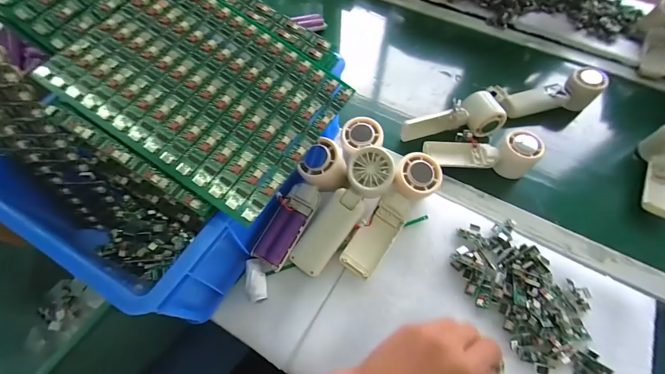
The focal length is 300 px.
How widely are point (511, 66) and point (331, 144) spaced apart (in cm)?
64.0

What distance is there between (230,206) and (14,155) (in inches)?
9.73

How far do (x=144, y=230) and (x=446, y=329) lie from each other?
0.314m

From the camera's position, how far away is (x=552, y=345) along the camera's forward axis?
0.317 m

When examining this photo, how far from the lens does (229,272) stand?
1.144 ft

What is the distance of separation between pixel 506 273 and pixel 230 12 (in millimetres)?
408

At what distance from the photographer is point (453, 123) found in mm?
503

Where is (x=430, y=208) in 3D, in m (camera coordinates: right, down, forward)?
(0.133, 0.030, 0.408)

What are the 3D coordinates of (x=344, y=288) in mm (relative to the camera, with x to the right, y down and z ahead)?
(14, 117, 348)

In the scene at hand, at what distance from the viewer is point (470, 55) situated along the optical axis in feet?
2.439

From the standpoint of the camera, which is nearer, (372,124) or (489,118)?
(372,124)

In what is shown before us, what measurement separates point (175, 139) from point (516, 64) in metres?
0.803

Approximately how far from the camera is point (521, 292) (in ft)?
1.091

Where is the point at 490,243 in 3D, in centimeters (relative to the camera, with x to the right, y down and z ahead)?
(19.7, 7.0, 37.8)

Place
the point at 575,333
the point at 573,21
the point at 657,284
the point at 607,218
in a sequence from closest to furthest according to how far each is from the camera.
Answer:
1. the point at 575,333
2. the point at 657,284
3. the point at 607,218
4. the point at 573,21

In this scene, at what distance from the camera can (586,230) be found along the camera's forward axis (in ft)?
2.212

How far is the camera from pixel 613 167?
56.8cm

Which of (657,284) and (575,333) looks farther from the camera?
(657,284)

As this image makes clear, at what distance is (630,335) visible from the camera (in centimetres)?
32.9

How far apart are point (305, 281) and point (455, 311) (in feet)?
0.565

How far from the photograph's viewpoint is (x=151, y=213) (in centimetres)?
34.5

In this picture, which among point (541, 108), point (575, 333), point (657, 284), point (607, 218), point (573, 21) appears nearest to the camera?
point (575, 333)

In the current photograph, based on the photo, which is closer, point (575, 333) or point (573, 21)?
point (575, 333)
